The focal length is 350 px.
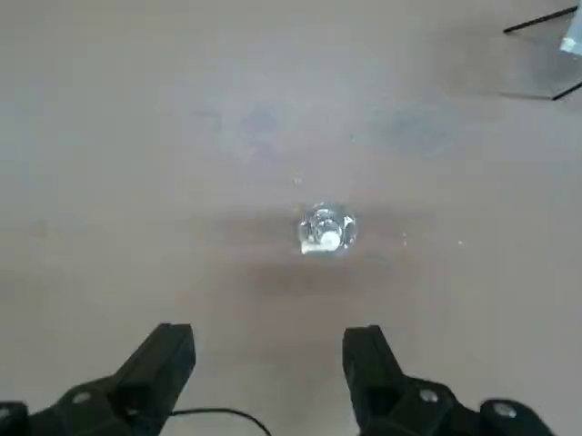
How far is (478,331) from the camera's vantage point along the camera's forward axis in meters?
0.533

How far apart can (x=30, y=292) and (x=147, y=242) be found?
0.199 metres

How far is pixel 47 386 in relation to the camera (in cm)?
55.0

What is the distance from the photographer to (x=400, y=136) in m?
0.485

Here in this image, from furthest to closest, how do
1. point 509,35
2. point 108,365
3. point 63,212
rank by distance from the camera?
point 108,365
point 63,212
point 509,35

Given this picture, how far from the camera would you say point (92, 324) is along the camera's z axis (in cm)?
53.3

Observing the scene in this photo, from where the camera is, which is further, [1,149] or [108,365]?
[108,365]

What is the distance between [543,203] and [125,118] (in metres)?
0.601

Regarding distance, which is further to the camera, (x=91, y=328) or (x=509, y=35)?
(x=91, y=328)

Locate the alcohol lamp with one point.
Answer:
[326, 229]

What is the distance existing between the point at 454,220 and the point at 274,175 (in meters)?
0.266

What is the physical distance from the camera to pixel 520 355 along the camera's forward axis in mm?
539

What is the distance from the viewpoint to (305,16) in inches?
18.05

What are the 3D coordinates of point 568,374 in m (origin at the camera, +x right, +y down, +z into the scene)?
(0.428, 0.238, 0.543)

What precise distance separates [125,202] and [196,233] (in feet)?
0.366

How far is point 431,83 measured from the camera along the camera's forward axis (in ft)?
1.553

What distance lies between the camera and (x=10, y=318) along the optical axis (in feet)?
1.741

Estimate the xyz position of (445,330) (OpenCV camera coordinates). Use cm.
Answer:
(23.1, 16.5, 53.3)
